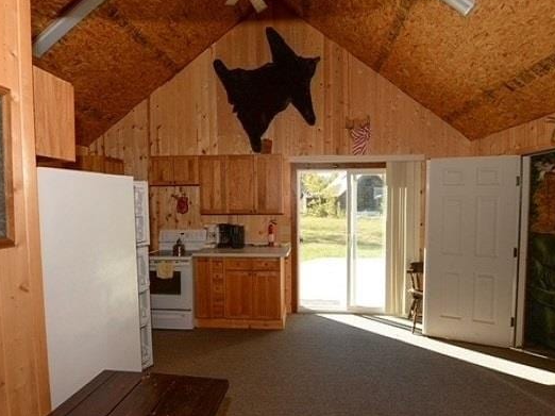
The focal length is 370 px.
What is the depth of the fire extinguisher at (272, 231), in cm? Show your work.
Endpoints: (272, 219), (271, 246)
Real size ≈ 37.2 cm
Apparent size = sqrt((272 - 271)^2 + (246 - 219)^2) = 27 px
Distance from the camera = focal length * real size / apparent size = 370 * 37.2 / 27 = 509.8 cm
